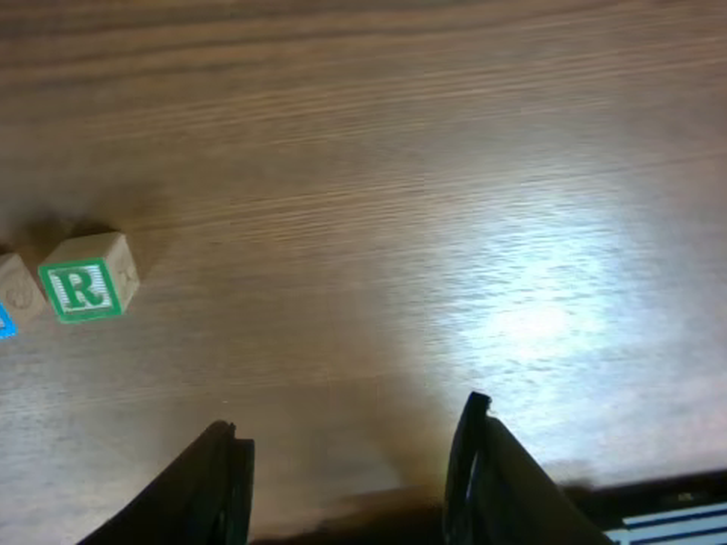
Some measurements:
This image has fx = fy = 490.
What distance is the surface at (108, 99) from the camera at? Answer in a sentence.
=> Its depth is about 20.7 centimeters.
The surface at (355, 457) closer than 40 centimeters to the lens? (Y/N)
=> Y
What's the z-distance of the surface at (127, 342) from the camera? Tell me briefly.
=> Around 26.0 centimeters.
